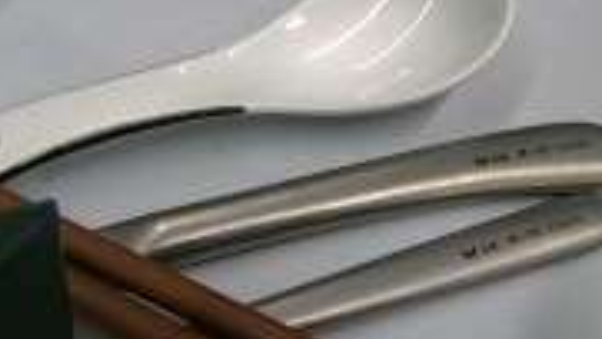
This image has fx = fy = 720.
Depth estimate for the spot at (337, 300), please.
Approx. 13.2 cm

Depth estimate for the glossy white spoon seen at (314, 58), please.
Approx. 16.0 cm

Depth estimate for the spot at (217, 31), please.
Approx. 17.8 cm

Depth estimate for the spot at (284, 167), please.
Approx. 15.4 cm

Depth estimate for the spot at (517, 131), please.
Approx. 15.7 cm

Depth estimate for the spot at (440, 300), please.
Approx. 13.7 cm

